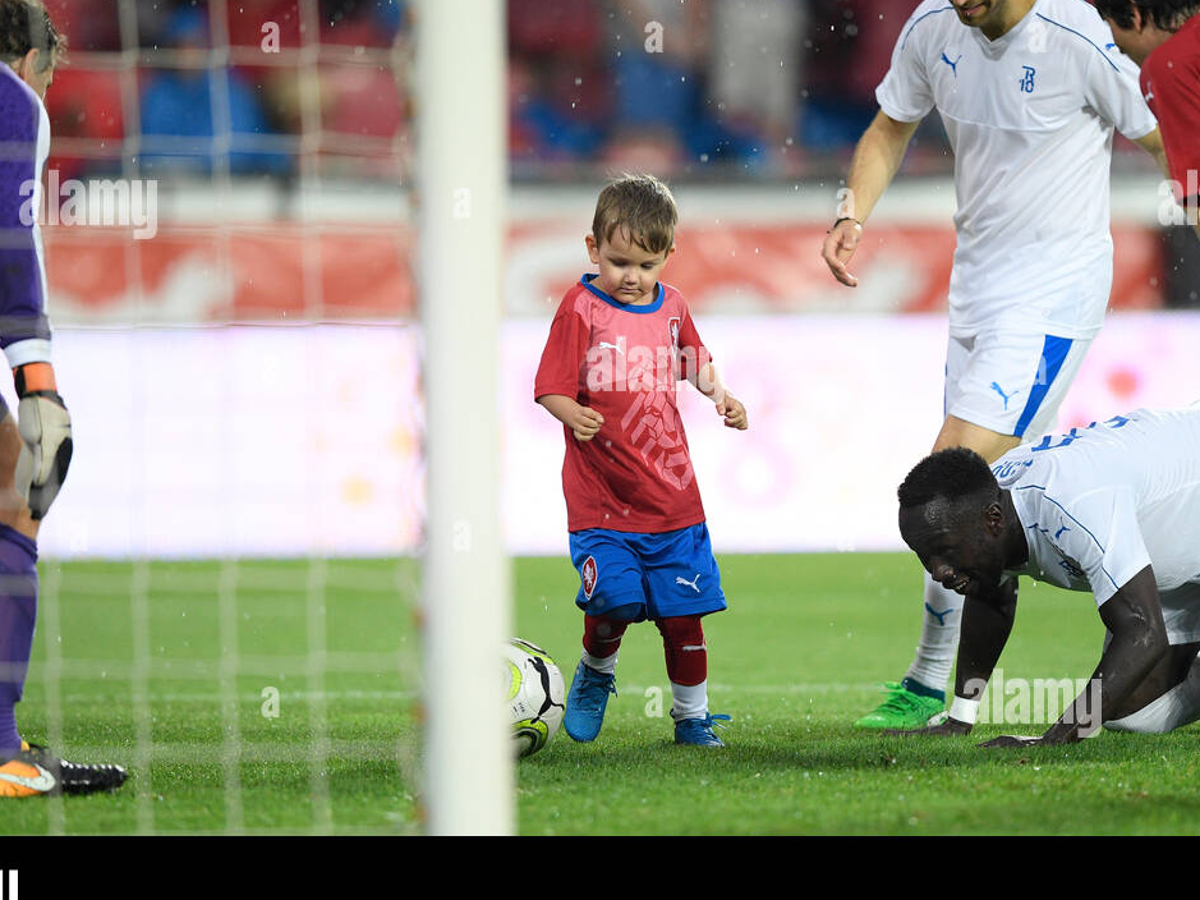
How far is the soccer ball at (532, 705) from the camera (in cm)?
879.7
